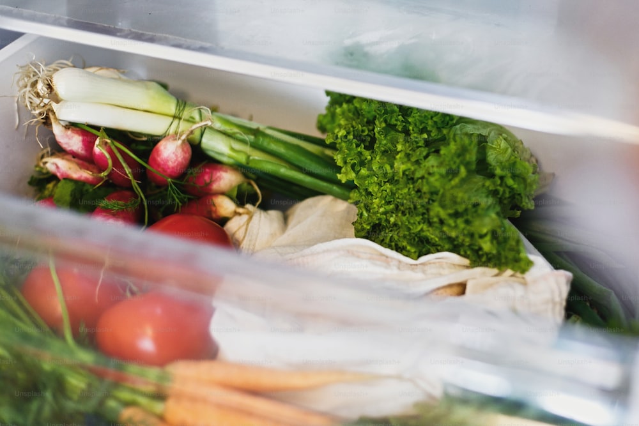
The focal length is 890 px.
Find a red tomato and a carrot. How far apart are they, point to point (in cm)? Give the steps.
Red tomato: pixel (158, 329), depth ≈ 57.2 cm
Carrot: pixel (259, 375), depth ≈ 55.2 cm
Offset in the image plane ≈ 7.2 cm
Depth offset = 57.2 - 55.2 = 2.0 cm
Distance = √(offset in the image plane² + depth offset²) = √(7.2² + 2.0²) = 7.5 cm
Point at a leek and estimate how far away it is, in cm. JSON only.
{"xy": [179, 117], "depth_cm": 71.1}
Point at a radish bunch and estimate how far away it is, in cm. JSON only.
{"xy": [142, 175], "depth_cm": 72.9}
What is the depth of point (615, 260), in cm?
62.5
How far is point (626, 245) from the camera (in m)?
0.618
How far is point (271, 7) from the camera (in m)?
0.626
